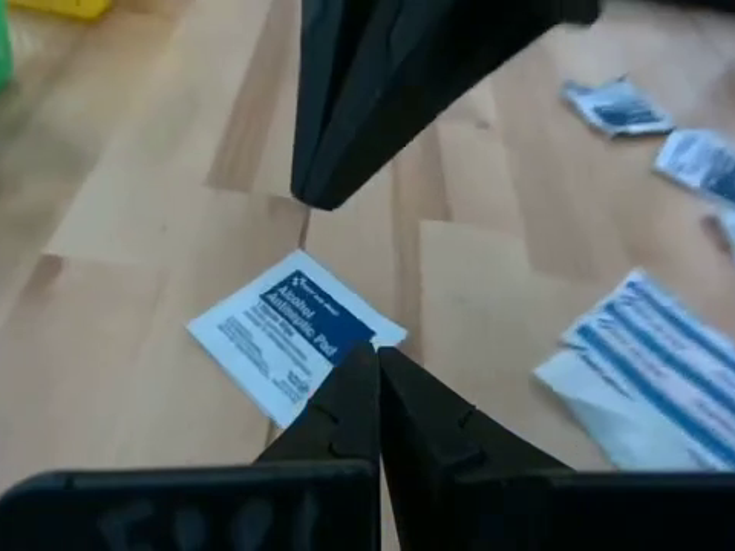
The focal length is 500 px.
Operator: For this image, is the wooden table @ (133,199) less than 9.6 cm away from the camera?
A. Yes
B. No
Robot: B
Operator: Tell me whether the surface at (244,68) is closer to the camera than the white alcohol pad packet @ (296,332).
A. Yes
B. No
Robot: B
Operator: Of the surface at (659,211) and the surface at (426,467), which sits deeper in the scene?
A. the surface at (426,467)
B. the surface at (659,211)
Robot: B
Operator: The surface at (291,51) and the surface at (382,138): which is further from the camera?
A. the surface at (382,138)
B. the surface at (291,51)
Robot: B
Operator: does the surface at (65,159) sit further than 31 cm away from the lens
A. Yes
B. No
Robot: B
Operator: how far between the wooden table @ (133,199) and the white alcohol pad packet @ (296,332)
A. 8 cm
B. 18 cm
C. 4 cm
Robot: A
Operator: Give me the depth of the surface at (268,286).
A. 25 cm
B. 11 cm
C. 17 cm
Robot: C
